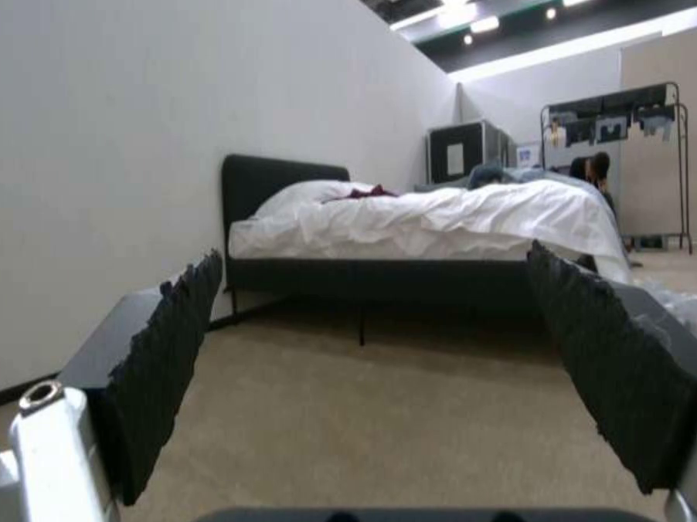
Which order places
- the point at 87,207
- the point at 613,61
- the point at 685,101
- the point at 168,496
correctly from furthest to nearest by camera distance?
1. the point at 613,61
2. the point at 685,101
3. the point at 87,207
4. the point at 168,496

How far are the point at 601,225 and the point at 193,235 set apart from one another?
2.06 meters

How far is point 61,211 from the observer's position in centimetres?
170.8

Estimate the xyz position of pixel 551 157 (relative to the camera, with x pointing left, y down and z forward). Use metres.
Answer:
(-2.697, -1.038, 5.024)

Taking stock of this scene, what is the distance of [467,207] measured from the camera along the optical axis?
160.1 cm

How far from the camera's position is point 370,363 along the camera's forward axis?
169.9 centimetres

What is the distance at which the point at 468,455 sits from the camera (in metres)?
1.05

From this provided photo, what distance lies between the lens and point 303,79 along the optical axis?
317.7 centimetres

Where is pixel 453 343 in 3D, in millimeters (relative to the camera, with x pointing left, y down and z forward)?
(-521, 307, 1882)

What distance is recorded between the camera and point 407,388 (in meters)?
1.45

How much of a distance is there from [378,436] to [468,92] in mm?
6459

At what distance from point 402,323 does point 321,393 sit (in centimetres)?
91.0

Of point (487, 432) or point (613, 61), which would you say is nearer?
point (487, 432)

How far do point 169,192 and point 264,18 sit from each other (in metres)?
1.30

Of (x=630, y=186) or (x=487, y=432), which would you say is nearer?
(x=487, y=432)

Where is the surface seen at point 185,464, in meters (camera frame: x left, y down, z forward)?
(0.471, 0.440, 1.080)

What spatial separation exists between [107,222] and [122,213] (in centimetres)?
8.0

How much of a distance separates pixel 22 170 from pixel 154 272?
2.176 ft

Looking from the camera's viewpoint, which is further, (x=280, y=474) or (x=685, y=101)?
(x=685, y=101)

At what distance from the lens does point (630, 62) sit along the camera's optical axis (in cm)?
467.1

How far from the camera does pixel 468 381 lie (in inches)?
57.82

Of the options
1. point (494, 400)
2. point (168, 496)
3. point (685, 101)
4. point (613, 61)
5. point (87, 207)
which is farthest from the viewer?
point (613, 61)

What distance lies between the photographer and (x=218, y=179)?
243.6 centimetres
